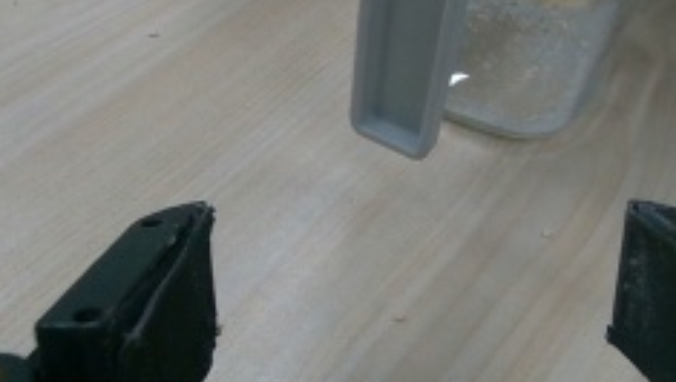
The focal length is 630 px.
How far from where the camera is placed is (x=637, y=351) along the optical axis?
0.299ft

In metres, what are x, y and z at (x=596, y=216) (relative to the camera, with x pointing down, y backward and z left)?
(0.007, -0.170, -0.072)

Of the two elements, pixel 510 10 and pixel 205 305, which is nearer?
pixel 205 305

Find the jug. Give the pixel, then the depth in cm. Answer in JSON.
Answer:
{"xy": [542, 35], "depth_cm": 15.7}

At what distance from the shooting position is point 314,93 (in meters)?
0.200

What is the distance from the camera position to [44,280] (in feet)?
0.515

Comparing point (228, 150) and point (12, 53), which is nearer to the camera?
point (228, 150)

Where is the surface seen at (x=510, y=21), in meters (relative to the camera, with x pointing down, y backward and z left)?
(-0.043, -0.156, -0.044)

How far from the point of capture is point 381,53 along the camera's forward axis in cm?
14.1

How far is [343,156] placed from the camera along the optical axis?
0.184 metres

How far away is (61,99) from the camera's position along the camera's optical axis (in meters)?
0.197

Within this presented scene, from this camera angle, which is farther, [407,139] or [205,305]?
[407,139]

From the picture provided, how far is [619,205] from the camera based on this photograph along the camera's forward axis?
173 millimetres

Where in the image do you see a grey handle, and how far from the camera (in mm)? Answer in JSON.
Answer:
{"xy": [421, 10], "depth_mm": 129}

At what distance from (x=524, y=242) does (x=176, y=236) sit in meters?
0.107

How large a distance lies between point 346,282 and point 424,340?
0.024m

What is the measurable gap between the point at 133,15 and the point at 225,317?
12.6cm

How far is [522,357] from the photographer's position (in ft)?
0.474

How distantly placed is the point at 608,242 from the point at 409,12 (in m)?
0.085
